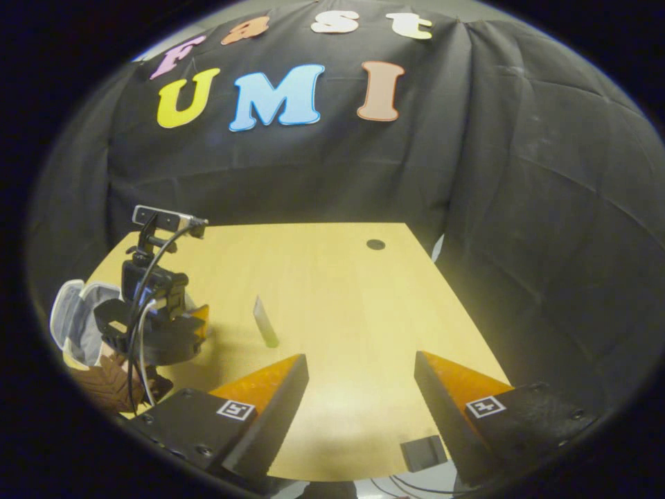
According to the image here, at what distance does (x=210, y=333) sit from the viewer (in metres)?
0.341

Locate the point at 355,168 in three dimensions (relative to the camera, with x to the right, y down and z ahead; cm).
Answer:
(7.9, -34.0, 77.1)

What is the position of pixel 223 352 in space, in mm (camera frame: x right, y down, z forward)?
(-194, 195, 310)

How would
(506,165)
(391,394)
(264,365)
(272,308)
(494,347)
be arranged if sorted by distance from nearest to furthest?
(391,394)
(264,365)
(272,308)
(506,165)
(494,347)

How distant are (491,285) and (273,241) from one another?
0.736 m

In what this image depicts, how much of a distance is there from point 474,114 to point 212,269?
1.023 metres

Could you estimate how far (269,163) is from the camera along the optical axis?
746 millimetres

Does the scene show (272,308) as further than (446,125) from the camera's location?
No

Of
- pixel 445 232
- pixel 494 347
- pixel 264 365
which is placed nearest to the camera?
pixel 264 365

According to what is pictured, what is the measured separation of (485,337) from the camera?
63.4 centimetres

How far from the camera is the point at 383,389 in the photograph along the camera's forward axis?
0.259 meters

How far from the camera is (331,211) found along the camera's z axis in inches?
33.41

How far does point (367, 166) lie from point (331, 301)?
0.592 metres

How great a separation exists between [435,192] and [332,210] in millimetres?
419

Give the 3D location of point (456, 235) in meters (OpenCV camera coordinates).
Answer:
(0.489, -0.068, 0.779)

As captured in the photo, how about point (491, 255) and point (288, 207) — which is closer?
point (491, 255)

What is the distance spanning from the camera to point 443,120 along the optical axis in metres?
0.625

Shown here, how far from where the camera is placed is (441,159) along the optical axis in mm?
712

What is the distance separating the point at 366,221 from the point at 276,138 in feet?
1.678

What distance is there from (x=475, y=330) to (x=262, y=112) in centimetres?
98.0

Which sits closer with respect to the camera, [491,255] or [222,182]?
[491,255]

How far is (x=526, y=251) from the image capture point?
0.479m

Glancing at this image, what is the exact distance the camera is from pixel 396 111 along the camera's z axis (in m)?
0.657
